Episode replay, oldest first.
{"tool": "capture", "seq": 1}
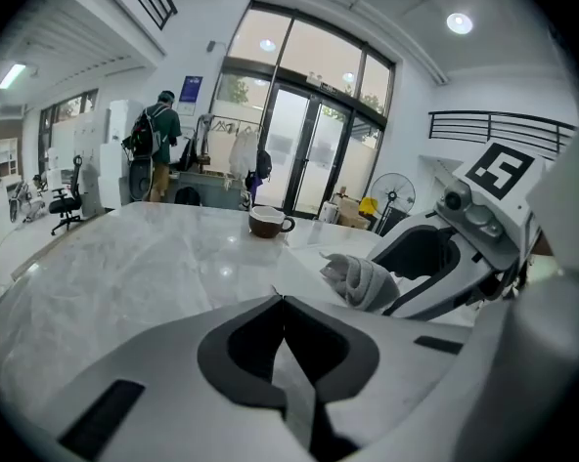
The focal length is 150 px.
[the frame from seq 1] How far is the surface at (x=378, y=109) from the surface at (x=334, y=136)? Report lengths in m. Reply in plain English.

It comes to 1.4 meters.

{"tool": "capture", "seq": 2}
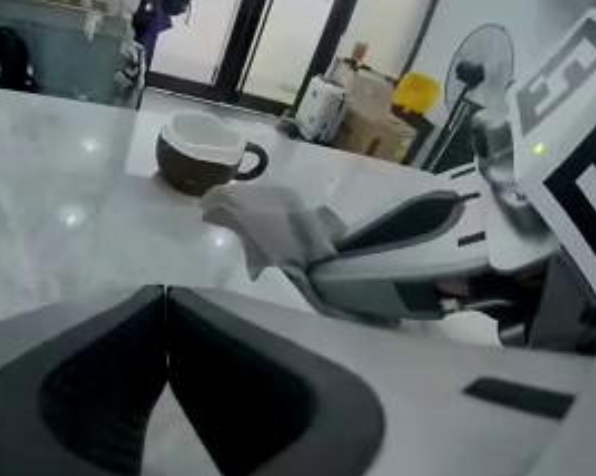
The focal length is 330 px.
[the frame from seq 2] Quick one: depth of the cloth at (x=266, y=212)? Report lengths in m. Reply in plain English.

The depth is 0.2 meters.

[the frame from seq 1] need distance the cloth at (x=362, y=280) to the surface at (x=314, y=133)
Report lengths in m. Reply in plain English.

It comes to 3.0 meters.

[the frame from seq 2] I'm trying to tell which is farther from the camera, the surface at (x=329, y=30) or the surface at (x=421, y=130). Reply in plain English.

Probably the surface at (x=421, y=130).

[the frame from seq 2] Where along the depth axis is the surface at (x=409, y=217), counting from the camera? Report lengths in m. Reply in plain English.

Approximately 0.2 meters.

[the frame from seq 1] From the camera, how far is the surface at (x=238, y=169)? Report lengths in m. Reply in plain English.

It's roughly 2.1 meters from the lens.

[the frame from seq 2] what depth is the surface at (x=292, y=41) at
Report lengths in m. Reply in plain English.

2.6 meters or so.

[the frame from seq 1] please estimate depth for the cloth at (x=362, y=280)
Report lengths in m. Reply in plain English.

0.1 meters from the camera.

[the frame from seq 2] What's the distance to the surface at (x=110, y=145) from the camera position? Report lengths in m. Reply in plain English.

Maybe 0.4 meters.

